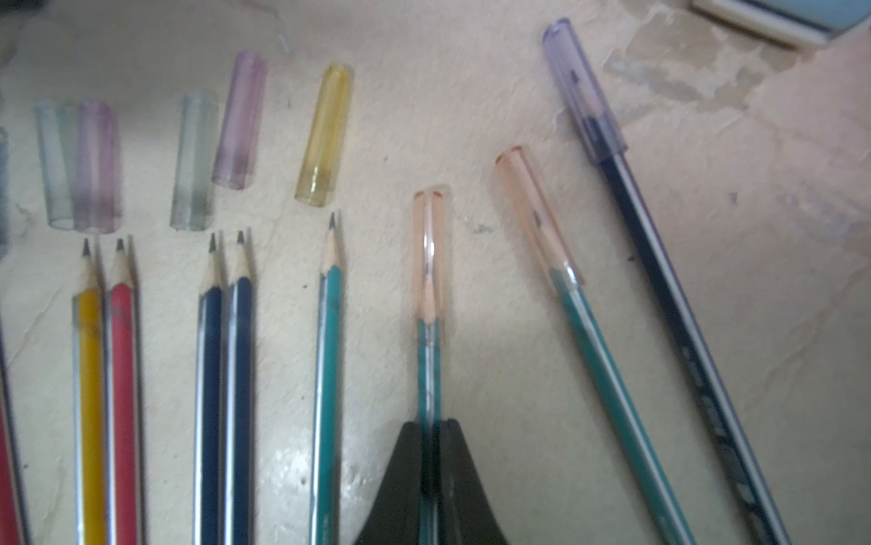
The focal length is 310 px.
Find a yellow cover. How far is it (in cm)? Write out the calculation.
Location: (325, 136)
Endpoints: (311, 205), (345, 64)
Size in the image = √((345 - 311)² + (205 - 64)²) = 145 px
True size ≈ 5.2 cm
Depth = focal length × true size / size in the image = 310 × 5.2 / 145 = 11.1 cm
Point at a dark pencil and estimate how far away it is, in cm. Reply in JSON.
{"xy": [669, 293], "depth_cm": 9.5}
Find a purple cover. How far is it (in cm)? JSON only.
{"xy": [585, 89], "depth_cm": 10.3}
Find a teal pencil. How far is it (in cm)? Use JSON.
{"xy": [428, 368], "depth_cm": 10.1}
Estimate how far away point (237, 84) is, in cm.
11.7
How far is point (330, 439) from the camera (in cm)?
9.9
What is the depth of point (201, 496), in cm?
9.8
